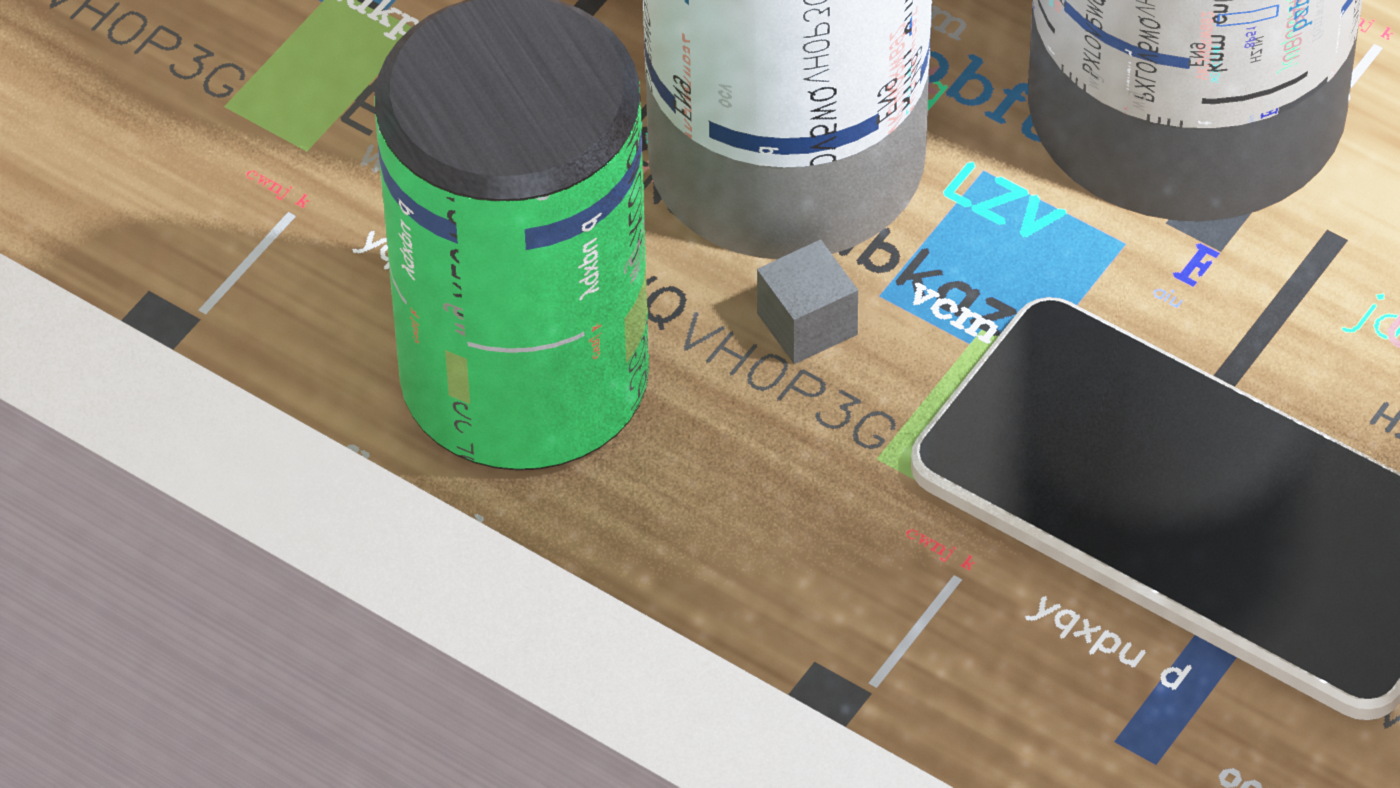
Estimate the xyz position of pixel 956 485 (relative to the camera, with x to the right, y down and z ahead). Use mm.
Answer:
(67, 24, 1457)

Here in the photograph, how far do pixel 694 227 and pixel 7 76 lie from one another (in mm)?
198

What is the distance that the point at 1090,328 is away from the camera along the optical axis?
1.487 metres

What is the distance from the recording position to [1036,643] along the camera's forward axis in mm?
1437

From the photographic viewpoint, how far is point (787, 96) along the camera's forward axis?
57.33 inches

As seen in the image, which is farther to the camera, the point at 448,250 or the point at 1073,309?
the point at 1073,309

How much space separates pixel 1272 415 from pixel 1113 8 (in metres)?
0.114

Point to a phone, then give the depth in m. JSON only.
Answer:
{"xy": [1181, 499], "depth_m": 1.453}

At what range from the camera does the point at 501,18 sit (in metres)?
1.404

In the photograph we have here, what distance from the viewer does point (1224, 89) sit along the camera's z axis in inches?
58.01

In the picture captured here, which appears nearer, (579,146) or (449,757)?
(449,757)

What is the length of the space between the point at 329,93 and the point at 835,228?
15.0 cm

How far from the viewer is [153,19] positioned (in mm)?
1565

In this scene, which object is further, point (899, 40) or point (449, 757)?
point (899, 40)

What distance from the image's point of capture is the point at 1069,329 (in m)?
1.487

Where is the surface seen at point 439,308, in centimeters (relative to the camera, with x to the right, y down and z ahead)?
(-6.6, -2.2, 142.0)

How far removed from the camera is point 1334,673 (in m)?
1.421

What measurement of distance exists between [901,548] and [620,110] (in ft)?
0.487
